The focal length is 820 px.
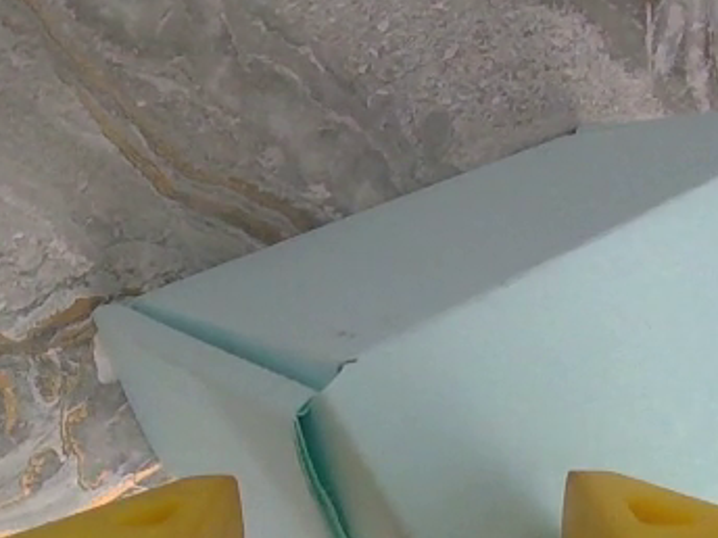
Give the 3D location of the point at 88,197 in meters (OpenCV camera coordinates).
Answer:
(-0.060, -0.016, 0.183)

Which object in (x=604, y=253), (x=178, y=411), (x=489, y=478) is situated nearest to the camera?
(x=489, y=478)

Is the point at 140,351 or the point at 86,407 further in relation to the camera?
the point at 86,407

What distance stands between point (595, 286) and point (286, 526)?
0.191ft

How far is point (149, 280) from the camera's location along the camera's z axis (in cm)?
19.1

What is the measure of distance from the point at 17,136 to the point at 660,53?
0.671ft

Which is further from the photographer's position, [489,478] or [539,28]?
[539,28]

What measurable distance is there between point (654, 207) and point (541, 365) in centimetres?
3.8

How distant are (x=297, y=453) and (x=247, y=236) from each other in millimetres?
103

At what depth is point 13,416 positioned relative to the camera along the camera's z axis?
179mm

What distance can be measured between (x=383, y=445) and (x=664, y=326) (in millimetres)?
47

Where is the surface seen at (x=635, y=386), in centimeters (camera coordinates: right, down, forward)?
(3.8, 1.6, 11.2)

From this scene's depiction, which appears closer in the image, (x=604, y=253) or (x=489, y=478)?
(x=489, y=478)

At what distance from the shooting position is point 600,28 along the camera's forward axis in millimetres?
256

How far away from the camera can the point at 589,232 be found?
0.127m

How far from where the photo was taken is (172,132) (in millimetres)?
190

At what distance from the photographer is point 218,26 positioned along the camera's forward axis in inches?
7.63

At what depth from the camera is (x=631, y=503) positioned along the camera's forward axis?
0.081 meters

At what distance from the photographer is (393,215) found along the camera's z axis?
19.6cm

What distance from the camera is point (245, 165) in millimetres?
200

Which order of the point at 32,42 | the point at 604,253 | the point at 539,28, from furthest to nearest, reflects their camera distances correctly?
the point at 539,28
the point at 32,42
the point at 604,253

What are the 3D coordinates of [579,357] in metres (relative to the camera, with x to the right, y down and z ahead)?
(0.030, 0.012, 0.112)
